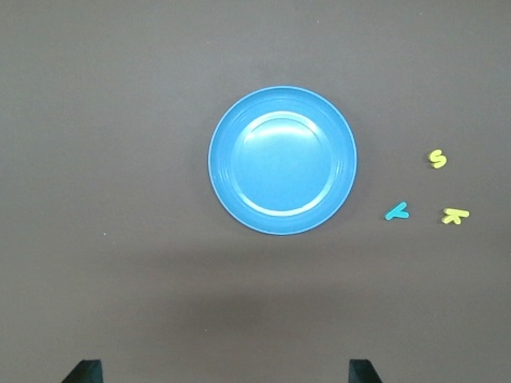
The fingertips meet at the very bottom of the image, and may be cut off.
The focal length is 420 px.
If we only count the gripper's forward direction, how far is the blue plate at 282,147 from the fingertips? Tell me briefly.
418 mm along the approach axis.

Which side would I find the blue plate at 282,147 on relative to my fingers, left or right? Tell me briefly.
Right, no doubt.

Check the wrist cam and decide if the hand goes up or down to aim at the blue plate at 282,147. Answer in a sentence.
Go up.

